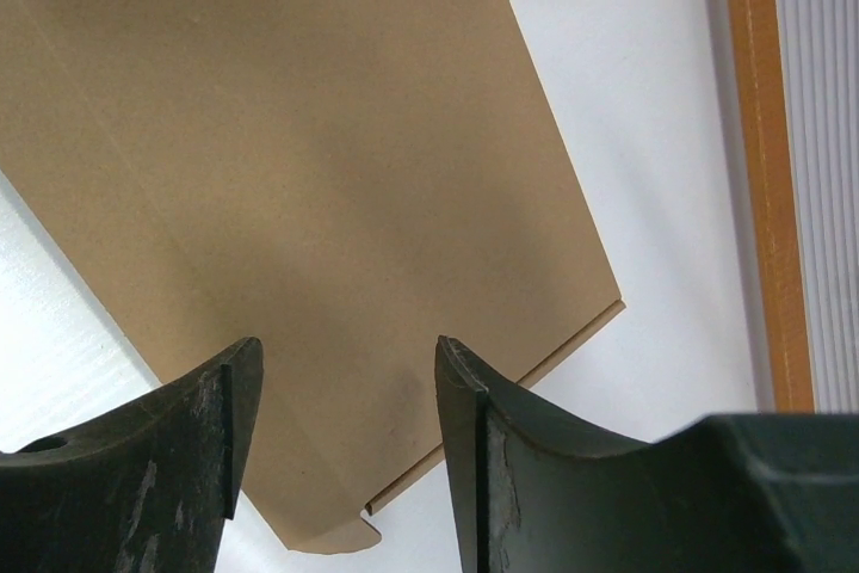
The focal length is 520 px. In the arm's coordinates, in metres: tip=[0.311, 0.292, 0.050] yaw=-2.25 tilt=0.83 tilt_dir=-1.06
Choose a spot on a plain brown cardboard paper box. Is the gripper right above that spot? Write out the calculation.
Plain brown cardboard paper box: pixel (284, 164)
Going straight down, the gripper lands at: (327, 336)
Gap right in the picture ≈ -0.014 m
Gap up in the picture ≈ 0.053 m
Picture right, in the arm's axes = (cos(yaw), sin(yaw)) = (cos(-2.25), sin(-2.25)) = (-0.628, -0.778)
Picture up, in the arm's axes = (-sin(yaw), cos(yaw)) = (0.778, -0.628)
Move = gap right × picture right + gap up × picture up = -0.014 × (-0.628, -0.778) + 0.053 × (0.778, -0.628) = (0.050, -0.022) m
Target = tip + move = (0.311, 0.292) + (0.050, -0.022) = (0.361, 0.270) m
Length of the move = √(0.050² + (-0.022)²) = 0.055 m
Lined up (within 0.02 m)? 0.055 ≥ 0.02, so no
